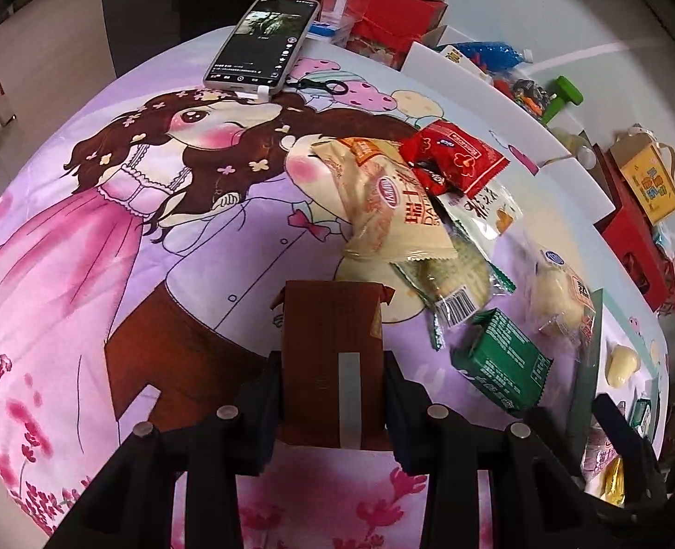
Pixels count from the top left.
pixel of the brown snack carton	(332, 362)
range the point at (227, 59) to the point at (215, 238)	195 millimeters
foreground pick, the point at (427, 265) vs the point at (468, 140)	the point at (427, 265)
